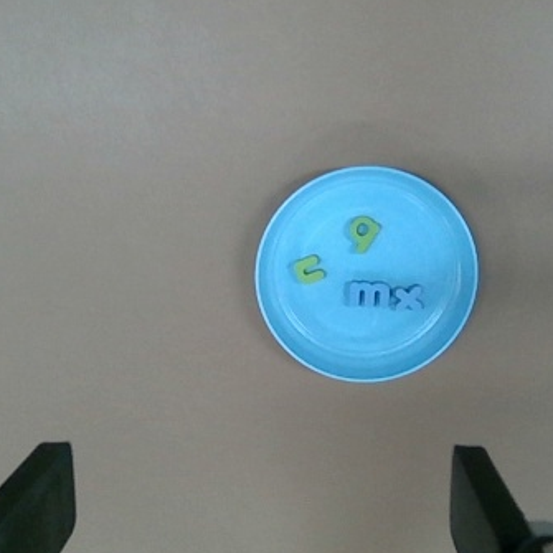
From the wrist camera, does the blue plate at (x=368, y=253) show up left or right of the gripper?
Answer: That's right.
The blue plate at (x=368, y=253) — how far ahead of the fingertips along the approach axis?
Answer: I'd say 43.3cm.
